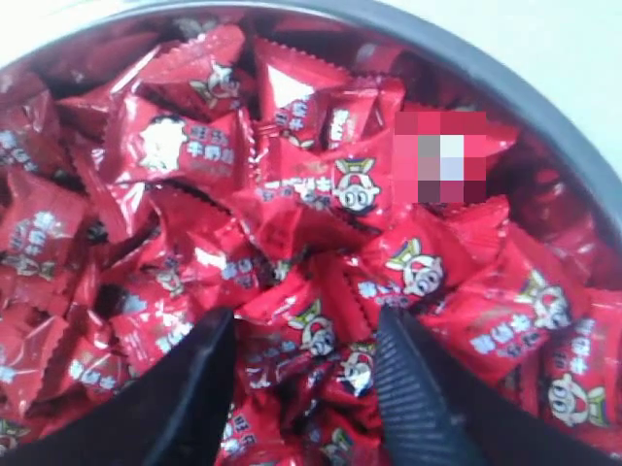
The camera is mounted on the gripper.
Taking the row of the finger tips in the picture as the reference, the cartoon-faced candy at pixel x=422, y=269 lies above it.
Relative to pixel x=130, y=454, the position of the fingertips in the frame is higher.
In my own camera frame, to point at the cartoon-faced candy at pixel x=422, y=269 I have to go up.
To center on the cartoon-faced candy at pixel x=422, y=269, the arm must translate right.
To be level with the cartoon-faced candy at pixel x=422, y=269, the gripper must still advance 1.0cm.
